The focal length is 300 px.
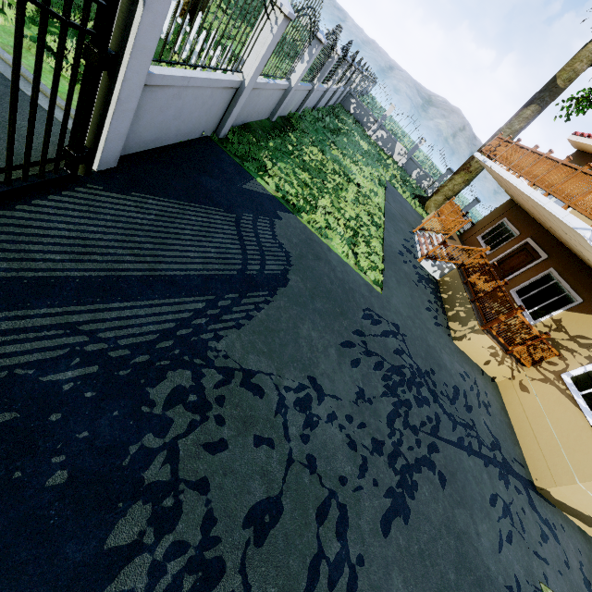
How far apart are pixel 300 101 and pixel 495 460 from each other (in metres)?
12.2

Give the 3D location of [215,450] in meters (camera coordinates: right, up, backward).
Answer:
(-0.73, -1.42, -2.71)

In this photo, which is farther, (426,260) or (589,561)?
(426,260)

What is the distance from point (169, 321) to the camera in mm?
3162

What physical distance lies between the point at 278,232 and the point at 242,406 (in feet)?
11.5

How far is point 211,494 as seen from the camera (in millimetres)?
2494

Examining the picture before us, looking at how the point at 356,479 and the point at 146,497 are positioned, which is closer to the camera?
the point at 146,497

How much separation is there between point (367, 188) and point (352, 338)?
8.64 metres

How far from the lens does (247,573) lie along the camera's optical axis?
7.70 feet

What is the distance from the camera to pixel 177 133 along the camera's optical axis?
499 centimetres

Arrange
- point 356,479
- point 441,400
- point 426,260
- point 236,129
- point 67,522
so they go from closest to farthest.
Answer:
point 67,522 → point 356,479 → point 441,400 → point 236,129 → point 426,260

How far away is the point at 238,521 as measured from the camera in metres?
2.51

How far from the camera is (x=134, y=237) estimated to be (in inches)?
138

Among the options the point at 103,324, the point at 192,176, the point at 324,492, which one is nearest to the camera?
the point at 103,324

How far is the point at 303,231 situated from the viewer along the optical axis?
640cm

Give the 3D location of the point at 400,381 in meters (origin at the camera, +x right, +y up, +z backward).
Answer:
(1.90, -1.57, -5.41)

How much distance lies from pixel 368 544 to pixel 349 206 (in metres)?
8.30

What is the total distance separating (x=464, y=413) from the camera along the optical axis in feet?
20.8

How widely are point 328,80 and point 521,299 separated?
1169 centimetres

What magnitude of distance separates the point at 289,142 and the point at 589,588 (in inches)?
485

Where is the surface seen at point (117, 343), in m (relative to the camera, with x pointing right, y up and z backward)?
(-1.63, -0.44, -2.71)

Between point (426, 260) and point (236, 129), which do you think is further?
point (426, 260)

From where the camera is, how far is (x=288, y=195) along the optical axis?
6.78m
